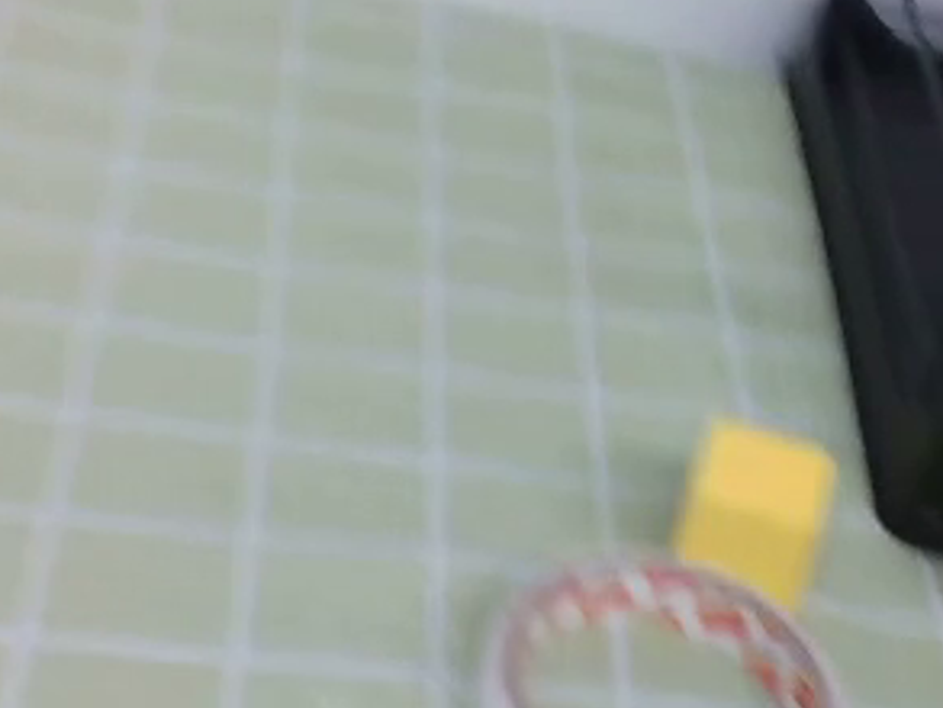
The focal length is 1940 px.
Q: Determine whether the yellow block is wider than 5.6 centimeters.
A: No.
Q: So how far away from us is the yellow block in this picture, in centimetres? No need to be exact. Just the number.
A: 50
